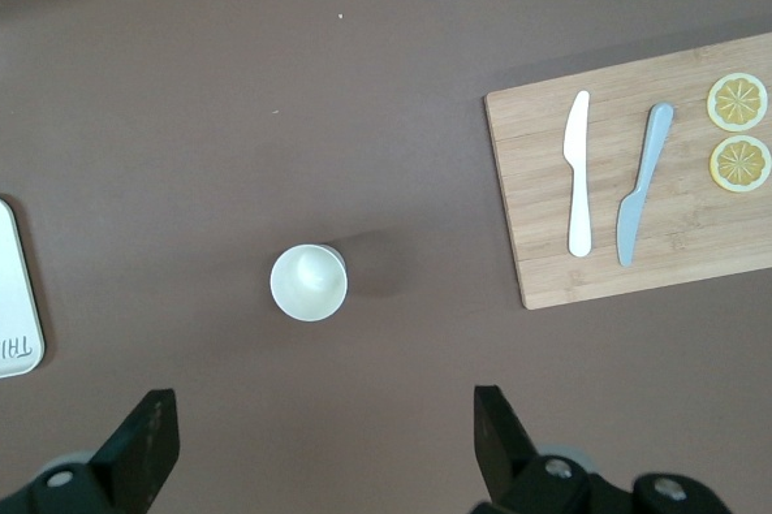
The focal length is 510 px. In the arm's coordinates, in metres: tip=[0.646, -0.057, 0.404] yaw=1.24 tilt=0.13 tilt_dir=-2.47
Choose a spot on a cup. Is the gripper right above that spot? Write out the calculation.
Cup: at (310, 272)
Going straight down, the gripper lands at: (383, 248)
Gap right in the image ≈ -0.079 m
Gap up in the image ≈ -0.024 m
Image right, in the arm's axes = (cos(yaw), sin(yaw)) = (cos(1.24), sin(1.24)) = (0.325, 0.946)
Image up, in the arm's axes = (-sin(yaw), cos(yaw)) = (-0.946, 0.325)
Move = gap right × image right + gap up × image up = -0.079 × (0.325, 0.946) + (-0.024) × (-0.946, 0.325) = (-0.003, -0.083) m
Goal = tip + move = (0.646, -0.057) + (-0.003, -0.083) = (0.643, -0.140) m
Length of the move = √((-0.003)² + (-0.083)²) = 0.083 m
Lined up (within 0.02 m)? 0.083 ≥ 0.02, so no
